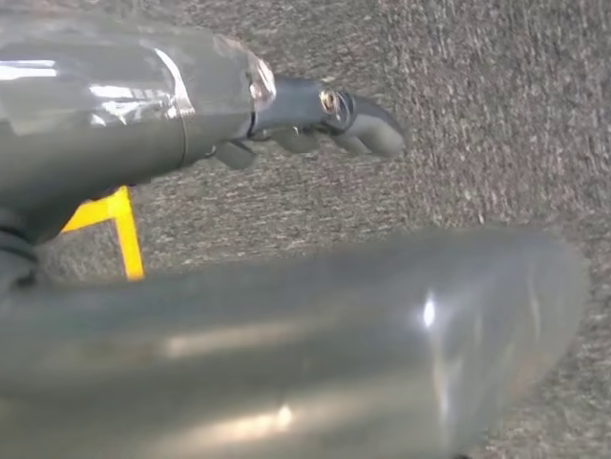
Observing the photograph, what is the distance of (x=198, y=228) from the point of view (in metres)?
0.576

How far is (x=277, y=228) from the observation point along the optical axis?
53.3cm

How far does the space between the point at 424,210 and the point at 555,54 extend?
0.692ft

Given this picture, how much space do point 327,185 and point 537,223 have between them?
23.6cm

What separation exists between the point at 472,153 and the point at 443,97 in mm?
72

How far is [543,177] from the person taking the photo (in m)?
0.432

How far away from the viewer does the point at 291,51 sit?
1.733 feet

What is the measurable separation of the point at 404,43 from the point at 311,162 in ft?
0.575

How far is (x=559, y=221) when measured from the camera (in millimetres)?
426

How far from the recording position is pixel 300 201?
0.523 meters

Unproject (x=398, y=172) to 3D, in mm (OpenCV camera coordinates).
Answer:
(109, -66, 481)

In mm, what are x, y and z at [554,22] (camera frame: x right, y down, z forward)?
(263, -219, 430)

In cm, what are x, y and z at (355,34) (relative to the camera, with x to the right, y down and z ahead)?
(6.1, -23.6, 50.1)

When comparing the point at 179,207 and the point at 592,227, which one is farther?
the point at 179,207

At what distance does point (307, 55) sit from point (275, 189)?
0.173 metres

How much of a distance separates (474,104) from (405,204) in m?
0.132

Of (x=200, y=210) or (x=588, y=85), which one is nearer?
(x=588, y=85)

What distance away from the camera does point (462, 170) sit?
458mm

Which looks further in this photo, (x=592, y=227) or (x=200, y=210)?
(x=200, y=210)

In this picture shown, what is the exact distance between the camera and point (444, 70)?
46.6 cm

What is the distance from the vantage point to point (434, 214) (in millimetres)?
467
